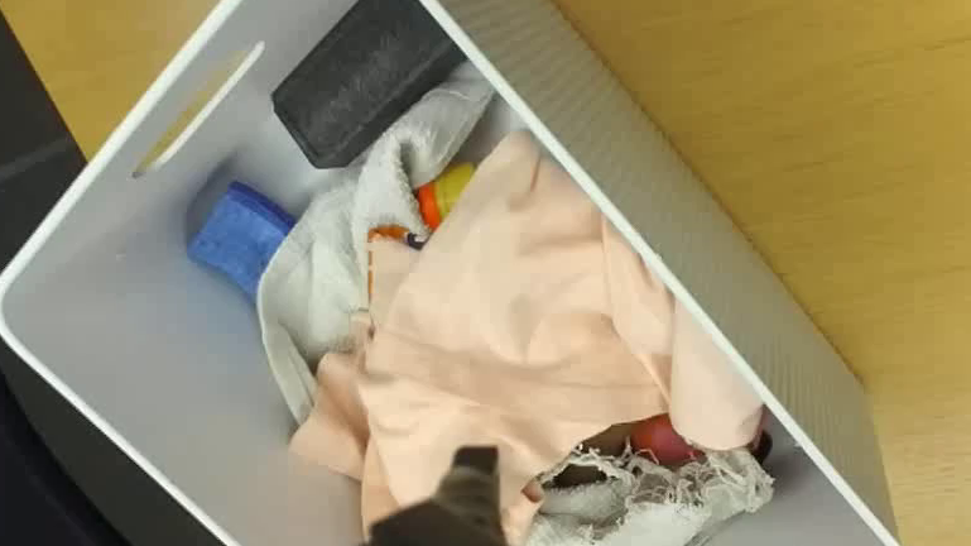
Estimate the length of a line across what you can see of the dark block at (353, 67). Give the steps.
Actual size ≈ 5.6 cm
Endpoints: (326, 35), (397, 119)
Apparent size = √((397 - 326)² + (119 - 35)²) = 110 px
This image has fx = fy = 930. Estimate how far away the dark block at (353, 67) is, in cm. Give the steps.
Depth = focal length × actual size / apparent size = 930 × 5.6 / 110 = 47.3 cm
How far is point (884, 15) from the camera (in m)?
0.457
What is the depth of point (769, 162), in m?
0.505
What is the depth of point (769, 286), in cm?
50.7
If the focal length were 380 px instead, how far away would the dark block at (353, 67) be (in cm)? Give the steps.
Depth = focal length × actual size / apparent size = 380 × 5.6 / 110 = 19.3 cm
